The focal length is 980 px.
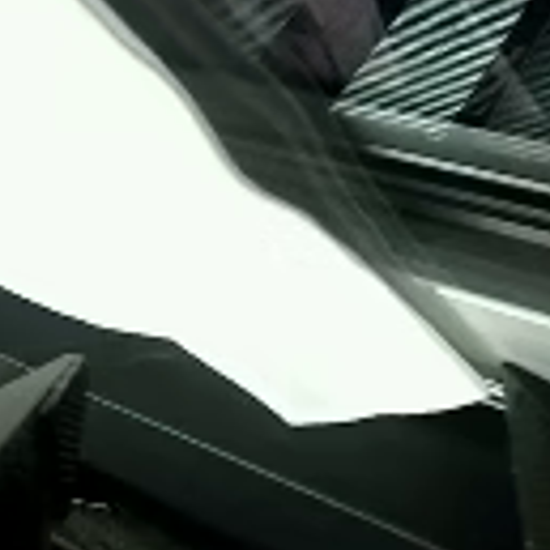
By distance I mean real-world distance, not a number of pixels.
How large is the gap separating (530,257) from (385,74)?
0.151ft

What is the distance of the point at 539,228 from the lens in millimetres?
174

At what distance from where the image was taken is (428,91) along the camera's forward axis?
0.161 metres

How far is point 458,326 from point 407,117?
0.059 m

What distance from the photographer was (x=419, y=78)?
0.522ft

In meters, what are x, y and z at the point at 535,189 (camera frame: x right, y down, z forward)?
(0.044, -0.015, 0.167)

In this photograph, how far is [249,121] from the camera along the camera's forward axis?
7.54 inches

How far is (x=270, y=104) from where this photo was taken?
0.604 feet

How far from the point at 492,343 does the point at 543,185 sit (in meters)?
0.053

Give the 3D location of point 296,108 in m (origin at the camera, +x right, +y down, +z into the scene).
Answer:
(0.004, -0.031, 0.181)

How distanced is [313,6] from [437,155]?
3.5 centimetres

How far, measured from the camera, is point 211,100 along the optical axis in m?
0.192

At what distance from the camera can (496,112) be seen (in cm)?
15.7

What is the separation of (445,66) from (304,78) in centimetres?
2.9

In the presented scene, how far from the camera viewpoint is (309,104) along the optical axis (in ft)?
0.586

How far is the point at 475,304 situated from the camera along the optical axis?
201 mm

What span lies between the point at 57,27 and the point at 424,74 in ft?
0.270

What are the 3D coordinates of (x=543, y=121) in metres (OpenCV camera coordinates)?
(0.042, -0.024, 0.154)
